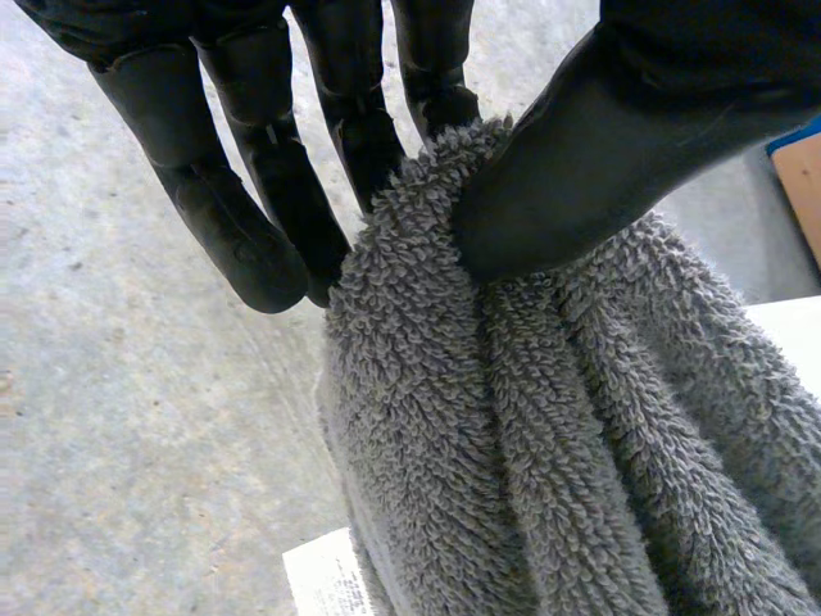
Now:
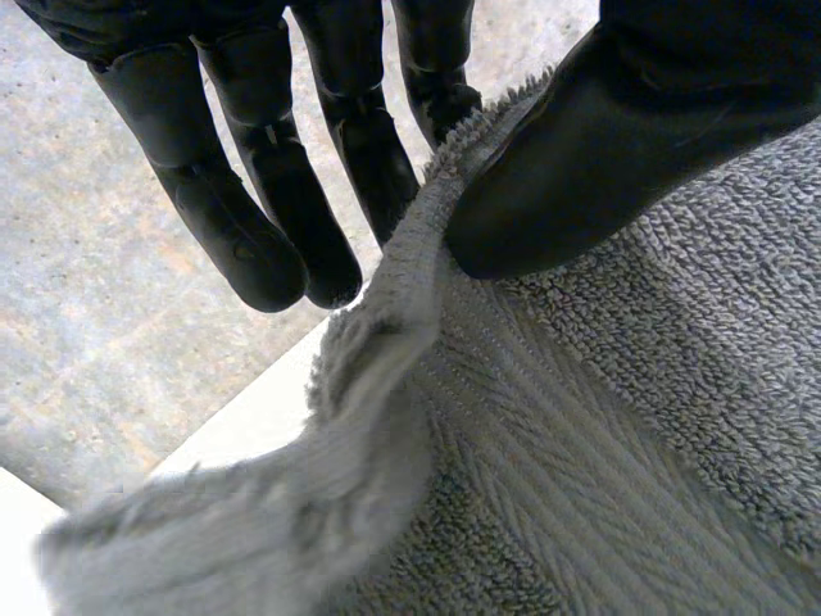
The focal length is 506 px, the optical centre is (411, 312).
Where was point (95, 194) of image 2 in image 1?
[1, 579]
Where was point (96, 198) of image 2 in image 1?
[1, 583]
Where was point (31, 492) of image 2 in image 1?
out of view
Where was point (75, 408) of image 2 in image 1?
out of view
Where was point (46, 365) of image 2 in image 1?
out of view
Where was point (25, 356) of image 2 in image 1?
out of view
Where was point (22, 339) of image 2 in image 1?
out of view
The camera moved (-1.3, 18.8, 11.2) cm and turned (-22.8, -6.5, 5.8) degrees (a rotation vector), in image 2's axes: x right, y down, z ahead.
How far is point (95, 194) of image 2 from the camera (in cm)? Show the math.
Same point in image 1: (1, 579)
Lens distortion: small
Corrected for the turn = (1, 579) rotated by (22.8, 6.5, -5.8) degrees = (143, 376)
Parallax in y = 376 - 194 = 182 px
Pixels from centre = 376 - 312 = 64 px
Depth = (focal length * move down - pixels from centre * move ahead) / parallax = (506 * 18.8 - 64 * 11.2) / 182 = (9512.8 - 716.8) / 182 = 8796 / 182 = 48.3 cm
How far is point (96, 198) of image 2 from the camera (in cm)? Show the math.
Same point in image 1: (1, 583)
Lens distortion: small
Corrected for the turn = (1, 583) rotated by (22.8, 6.5, -5.8) degrees = (144, 379)
Parallax in y = 379 - 198 = 181 px
Pixels from centre = 379 - 312 = 67 px
Depth = (focal length * move down - pixels from centre * move ahead) / parallax = (506 * 18.8 - 67 * 11.2) / 181 = (9512.8 - 750.4) / 181 = 8762.4 / 181 = 48.4 cm
